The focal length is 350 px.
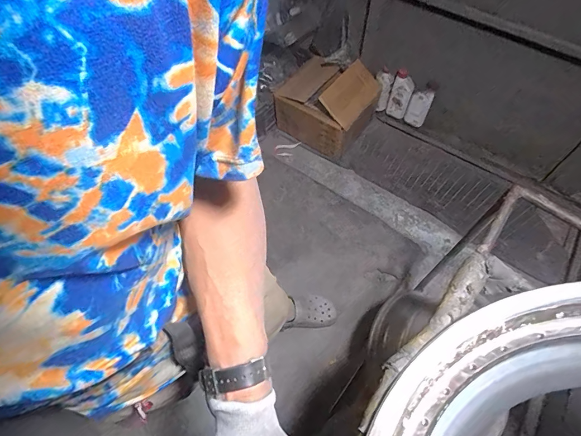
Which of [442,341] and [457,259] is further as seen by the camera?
[457,259]

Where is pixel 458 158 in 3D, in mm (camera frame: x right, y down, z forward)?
(820, -288, 1648)

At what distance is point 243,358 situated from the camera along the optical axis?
0.34 m

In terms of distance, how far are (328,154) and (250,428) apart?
1.43m

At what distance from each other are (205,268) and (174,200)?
4.62 inches

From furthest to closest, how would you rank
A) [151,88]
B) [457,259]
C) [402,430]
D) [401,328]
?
[457,259], [401,328], [402,430], [151,88]

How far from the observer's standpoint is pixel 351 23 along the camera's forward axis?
147.4 centimetres

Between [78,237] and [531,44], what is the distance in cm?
154.0

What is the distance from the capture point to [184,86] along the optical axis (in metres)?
0.19

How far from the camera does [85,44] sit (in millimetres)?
143

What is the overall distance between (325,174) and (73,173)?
148.4 cm

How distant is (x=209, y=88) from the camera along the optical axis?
20.4 cm

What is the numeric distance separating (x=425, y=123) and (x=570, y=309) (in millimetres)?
1426

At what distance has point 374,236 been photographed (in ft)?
4.80

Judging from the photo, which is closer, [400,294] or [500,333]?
[500,333]

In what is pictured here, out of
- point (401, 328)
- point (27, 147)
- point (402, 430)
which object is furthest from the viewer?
point (401, 328)

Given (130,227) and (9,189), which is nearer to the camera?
(9,189)

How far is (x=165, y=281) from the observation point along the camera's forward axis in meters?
0.34

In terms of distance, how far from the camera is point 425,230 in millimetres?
1477

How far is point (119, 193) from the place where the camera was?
195 mm

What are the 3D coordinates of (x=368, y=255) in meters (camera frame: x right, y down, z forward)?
(0.327, 0.156, 1.428)

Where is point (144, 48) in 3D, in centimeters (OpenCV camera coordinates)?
(-6.4, -7.5, 16.0)

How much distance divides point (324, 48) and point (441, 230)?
37.64 inches
